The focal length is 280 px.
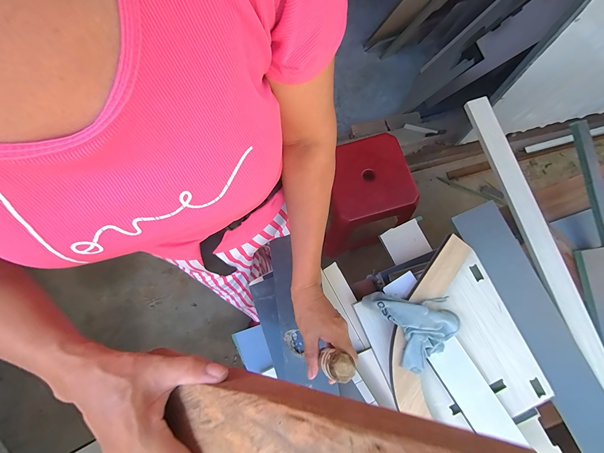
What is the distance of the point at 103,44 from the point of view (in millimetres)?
133

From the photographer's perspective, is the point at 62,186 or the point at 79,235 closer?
the point at 62,186

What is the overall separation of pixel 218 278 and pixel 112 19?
0.523 m

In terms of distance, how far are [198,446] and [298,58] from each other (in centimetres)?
27.8

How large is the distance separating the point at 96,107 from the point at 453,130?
1.465 metres

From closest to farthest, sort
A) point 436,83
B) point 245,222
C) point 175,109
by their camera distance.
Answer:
point 175,109 → point 245,222 → point 436,83

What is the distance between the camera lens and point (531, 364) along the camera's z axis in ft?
1.861

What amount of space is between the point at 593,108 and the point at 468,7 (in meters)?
0.880

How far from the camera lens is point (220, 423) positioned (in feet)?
0.626

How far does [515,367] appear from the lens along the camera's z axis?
56.3 centimetres

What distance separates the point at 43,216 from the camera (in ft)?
0.597

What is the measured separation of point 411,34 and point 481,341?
1653 millimetres

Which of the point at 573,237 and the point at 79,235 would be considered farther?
the point at 573,237

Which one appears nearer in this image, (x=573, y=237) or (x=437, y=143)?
(x=573, y=237)

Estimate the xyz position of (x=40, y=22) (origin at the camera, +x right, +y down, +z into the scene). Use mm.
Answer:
(-110, -86, 119)

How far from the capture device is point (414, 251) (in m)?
0.659

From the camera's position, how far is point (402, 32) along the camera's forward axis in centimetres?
155.8

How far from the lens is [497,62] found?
1.259m

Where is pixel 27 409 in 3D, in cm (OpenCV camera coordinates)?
(-114.7, 76.5, 118.7)

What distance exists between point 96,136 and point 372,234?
1216mm

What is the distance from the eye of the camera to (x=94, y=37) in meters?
0.130

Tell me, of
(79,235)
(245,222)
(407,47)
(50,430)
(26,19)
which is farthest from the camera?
(407,47)

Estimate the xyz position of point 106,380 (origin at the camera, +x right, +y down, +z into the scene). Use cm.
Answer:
(-14.5, 11.4, 21.1)
